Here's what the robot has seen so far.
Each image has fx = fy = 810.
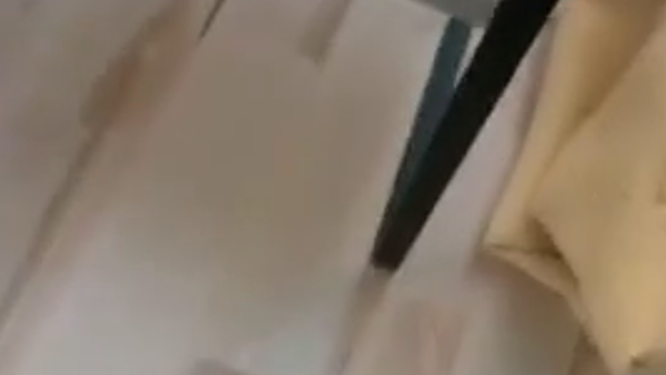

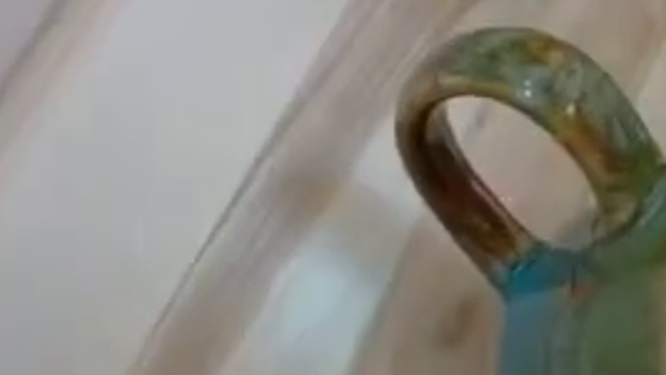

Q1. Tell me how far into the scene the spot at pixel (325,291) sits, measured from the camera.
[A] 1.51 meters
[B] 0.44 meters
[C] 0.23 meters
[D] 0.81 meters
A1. C

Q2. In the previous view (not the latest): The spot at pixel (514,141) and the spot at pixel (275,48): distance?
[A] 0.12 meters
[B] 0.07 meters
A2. A

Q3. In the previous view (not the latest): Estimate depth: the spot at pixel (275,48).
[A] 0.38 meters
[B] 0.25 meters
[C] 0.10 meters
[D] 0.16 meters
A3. A

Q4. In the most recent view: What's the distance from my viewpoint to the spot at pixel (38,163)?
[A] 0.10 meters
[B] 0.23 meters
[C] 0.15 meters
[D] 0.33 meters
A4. B

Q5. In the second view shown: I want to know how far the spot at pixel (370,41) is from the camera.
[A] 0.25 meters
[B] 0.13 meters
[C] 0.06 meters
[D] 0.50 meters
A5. A

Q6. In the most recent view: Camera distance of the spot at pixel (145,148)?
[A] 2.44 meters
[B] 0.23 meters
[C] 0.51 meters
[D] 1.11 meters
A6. B

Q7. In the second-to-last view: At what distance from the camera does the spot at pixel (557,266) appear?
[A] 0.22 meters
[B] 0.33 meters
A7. B

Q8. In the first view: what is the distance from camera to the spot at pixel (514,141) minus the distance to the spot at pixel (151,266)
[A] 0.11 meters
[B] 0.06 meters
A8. B

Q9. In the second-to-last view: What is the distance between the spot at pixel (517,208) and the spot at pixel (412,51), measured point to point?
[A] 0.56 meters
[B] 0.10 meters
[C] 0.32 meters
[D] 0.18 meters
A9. B

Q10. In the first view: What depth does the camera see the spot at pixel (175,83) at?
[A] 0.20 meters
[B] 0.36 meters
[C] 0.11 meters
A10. B

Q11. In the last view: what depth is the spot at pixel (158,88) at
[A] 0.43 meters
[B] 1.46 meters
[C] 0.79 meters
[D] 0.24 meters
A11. D

